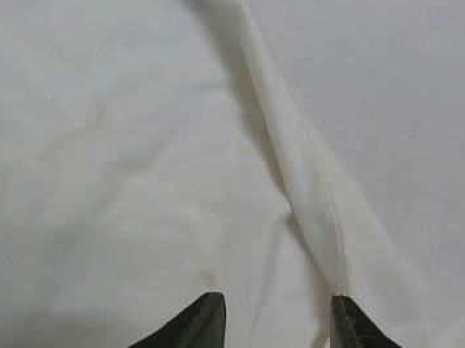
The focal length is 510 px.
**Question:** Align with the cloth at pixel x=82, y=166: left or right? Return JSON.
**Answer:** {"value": "left"}

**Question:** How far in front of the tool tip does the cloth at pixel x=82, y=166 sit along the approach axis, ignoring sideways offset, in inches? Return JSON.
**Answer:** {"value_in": 3.0}

